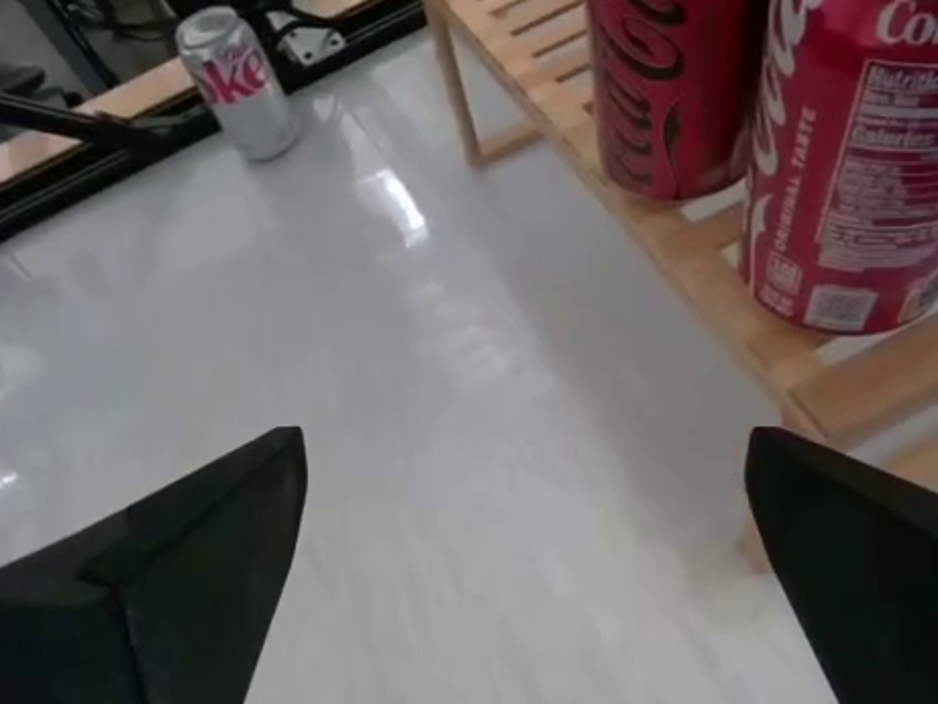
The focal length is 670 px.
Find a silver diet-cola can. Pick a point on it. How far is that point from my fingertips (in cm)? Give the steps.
Where the fingertips would meet: at (534, 467), depth ≈ 10.9 cm
Silver diet-cola can: at (237, 78), depth ≈ 56.6 cm
Forward = object depth - fingertip depth = 56.6 - 10.9 = 45.7 cm
Right of the fingertips ≈ -20.8 cm
Down from the fingertips ≈ -25.3 cm
Total distance = √(forward² + right² + down²) = √(45.7² + (-20.8)² + (-25.3)²) = 56.2 cm
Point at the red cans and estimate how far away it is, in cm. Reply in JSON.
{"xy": [879, 137], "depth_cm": 15.1}
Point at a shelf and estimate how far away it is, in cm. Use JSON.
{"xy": [922, 343], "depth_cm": 21.5}
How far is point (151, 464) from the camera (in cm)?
47.7
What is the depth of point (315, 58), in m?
0.691
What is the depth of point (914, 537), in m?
0.073
